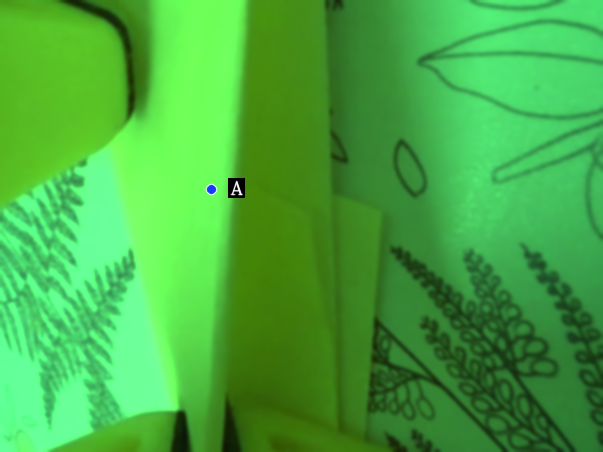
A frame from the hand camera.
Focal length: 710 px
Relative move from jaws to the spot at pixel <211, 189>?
Right: 0.0 cm; up: 3.5 cm; forward: 0.3 cm.
